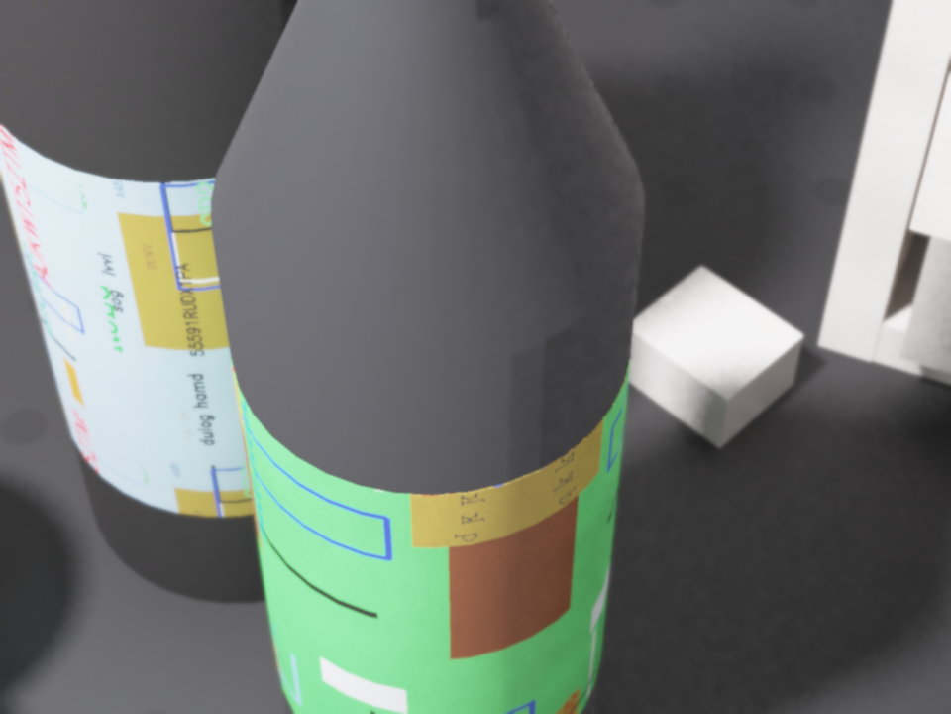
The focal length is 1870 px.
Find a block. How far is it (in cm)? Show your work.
Location: (712, 356)
Endpoints: (649, 309), (773, 401)
Size in the image = √((773 - 649)² + (401 - 309)²) = 154 px
True size ≈ 4.4 cm
Distance = focal length · true size / size in the image = 1870 · 4.4 / 154 = 53.4 cm
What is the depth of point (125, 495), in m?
0.47
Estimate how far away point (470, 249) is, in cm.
29.5
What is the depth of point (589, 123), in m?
0.30
